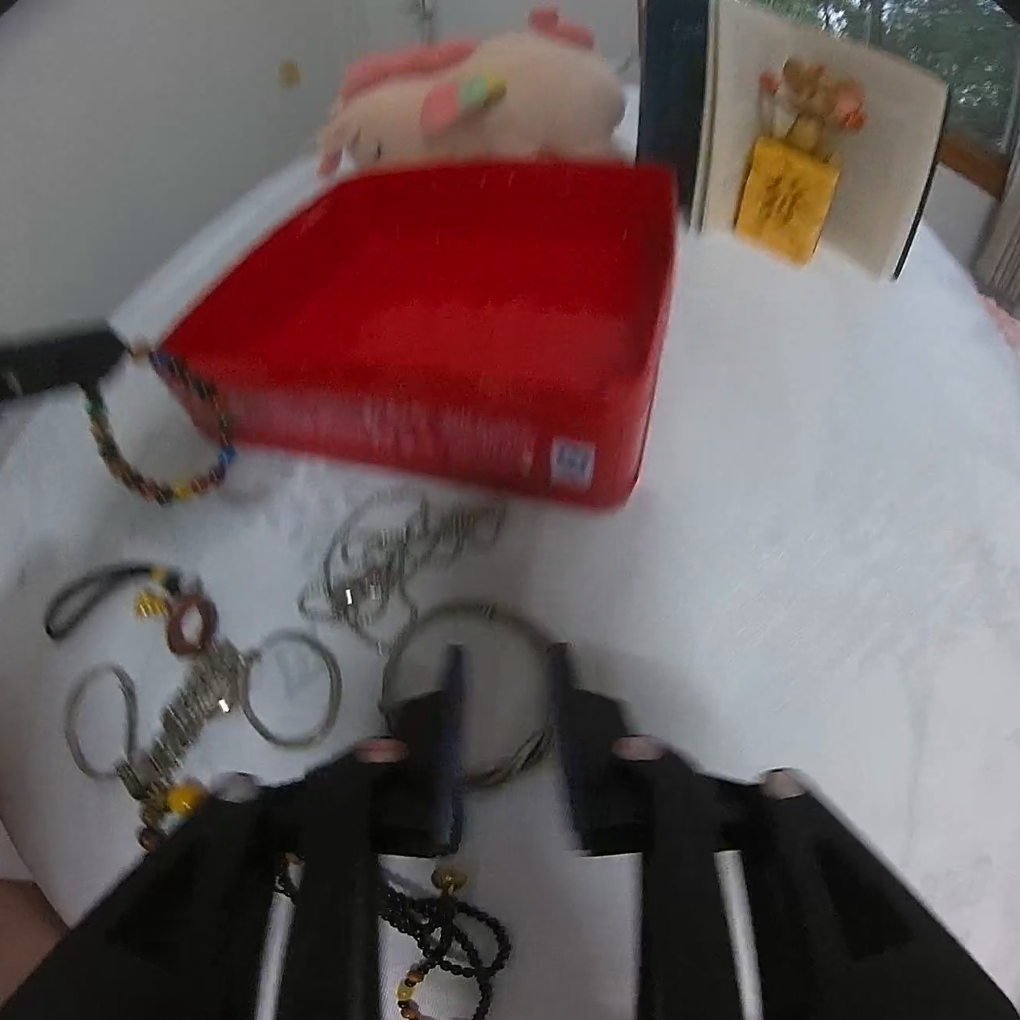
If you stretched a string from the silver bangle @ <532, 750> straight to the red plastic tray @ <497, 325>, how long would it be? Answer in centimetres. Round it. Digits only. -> 22
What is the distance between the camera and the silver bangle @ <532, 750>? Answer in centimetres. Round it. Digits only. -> 15
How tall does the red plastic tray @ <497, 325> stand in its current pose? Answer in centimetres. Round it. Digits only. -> 7
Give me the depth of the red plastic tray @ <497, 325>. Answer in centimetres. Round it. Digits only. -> 26
